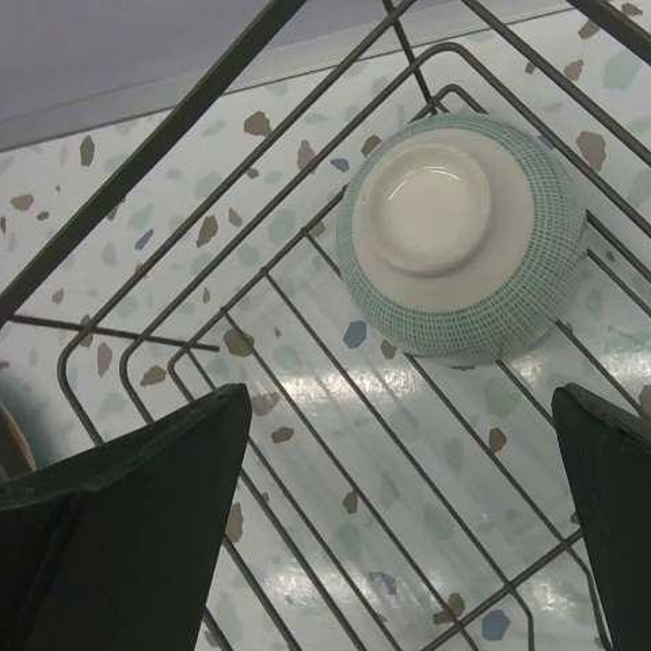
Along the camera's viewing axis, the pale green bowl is 20.5 centimeters out.
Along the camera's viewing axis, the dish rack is 19.5 centimeters out.
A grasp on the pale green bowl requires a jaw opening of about 9.9 centimeters.
